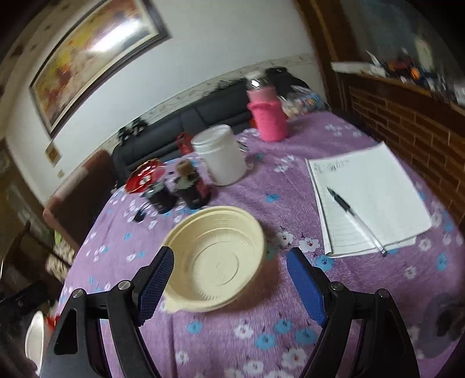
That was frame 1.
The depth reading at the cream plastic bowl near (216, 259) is 246 millimetres.
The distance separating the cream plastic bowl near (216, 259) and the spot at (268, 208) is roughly 112 millimetres.
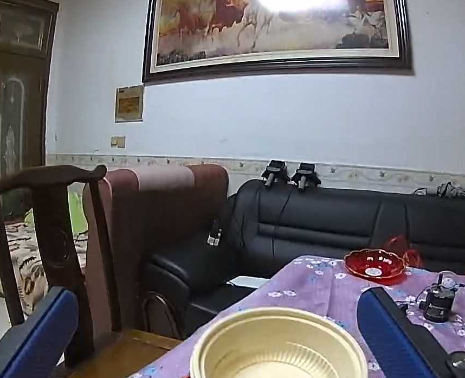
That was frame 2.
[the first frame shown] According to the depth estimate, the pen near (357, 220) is 188 millimetres from the camera.
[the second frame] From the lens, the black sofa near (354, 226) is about 1610 millimetres away.
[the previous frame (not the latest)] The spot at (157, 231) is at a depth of 347 millimetres.
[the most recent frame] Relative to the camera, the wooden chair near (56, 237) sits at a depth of 738 millimetres.
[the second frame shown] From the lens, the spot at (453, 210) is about 1433 millimetres away.
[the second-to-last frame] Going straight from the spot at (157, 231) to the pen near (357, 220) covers 356 millimetres.
